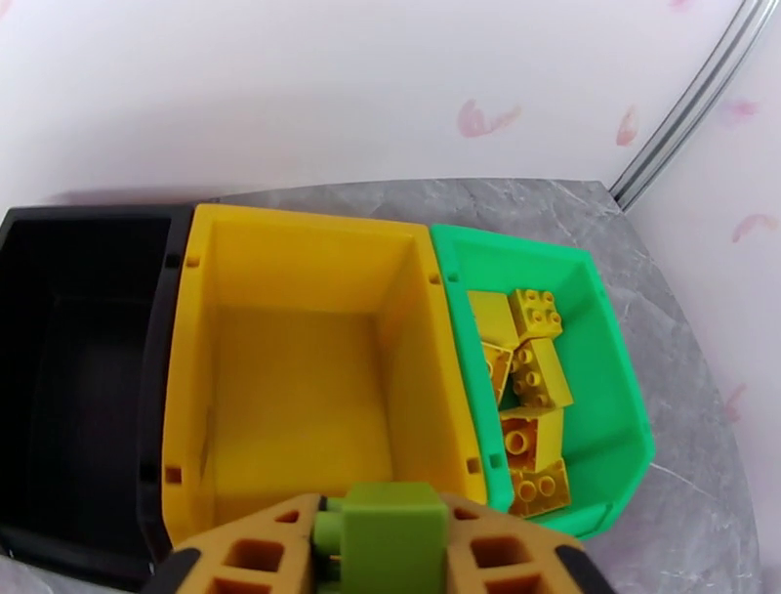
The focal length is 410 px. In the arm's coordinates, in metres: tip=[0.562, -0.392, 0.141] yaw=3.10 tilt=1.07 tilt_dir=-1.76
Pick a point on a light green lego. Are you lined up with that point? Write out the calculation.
Light green lego: at (391, 518)
Where the gripper would land, going straight down: (388, 507)
Error right in the image: about -0.009 m
Error up in the image: about -0.004 m
Image right, in the arm's axes = (cos(yaw), sin(yaw)) = (cos(3.10), sin(3.10)) = (-0.999, 0.042)
Image up, in the arm's axes = (-sin(yaw), cos(yaw)) = (-0.042, -0.999)
Move = error right * image right + error up * image up = -0.009 * (-0.999, 0.042) + (-0.004) * (-0.042, -0.999) = (0.009, 0.004) m
New position = tip + move = (0.562, -0.392) + (0.009, 0.004) = (0.571, -0.388) m
Distance to move = sqrt(0.009^2 + 0.004^2) = 0.010 m
Lined up (within 0.02 m)? 0.010 < 0.02, so yes
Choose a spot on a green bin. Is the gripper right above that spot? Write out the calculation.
Green bin: at (611, 392)
Where the gripper would land, going straight down: (388, 507)
Error right in the image: about 0.161 m
Error up in the image: about 0.064 m
Image right, in the arm's axes = (cos(yaw), sin(yaw)) = (cos(3.10), sin(3.10)) = (-0.999, 0.042)
Image up, in the arm's axes = (-sin(yaw), cos(yaw)) = (-0.042, -0.999)
Move = error right * image right + error up * image up = 0.161 * (-0.999, 0.042) + 0.064 * (-0.042, -0.999) = (-0.164, -0.057) m
New position = tip + move = (0.562, -0.392) + (-0.164, -0.057) = (0.398, -0.449) m
Distance to move = sqrt((-0.164)^2 + (-0.057)^2) = 0.174 m
Lined up (within 0.02 m)? 0.174 >= 0.02, so no
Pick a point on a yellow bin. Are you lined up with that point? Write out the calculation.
Yellow bin: at (186, 322)
Where the gripper would land, going straight down: (388, 507)
Error right in the image: about -0.067 m
Error up in the image: about 0.066 m
Image right, in the arm's axes = (cos(yaw), sin(yaw)) = (cos(3.10), sin(3.10)) = (-0.999, 0.042)
Image up, in the arm's axes = (-sin(yaw), cos(yaw)) = (-0.042, -0.999)
Move = error right * image right + error up * image up = -0.067 * (-0.999, 0.042) + 0.066 * (-0.042, -0.999) = (0.064, -0.069) m
New position = tip + move = (0.562, -0.392) + (0.064, -0.069) = (0.626, -0.461) m
Distance to move = sqrt(0.064^2 + (-0.069)^2) = 0.094 m
Lined up (within 0.02 m)? 0.094 >= 0.02, so no
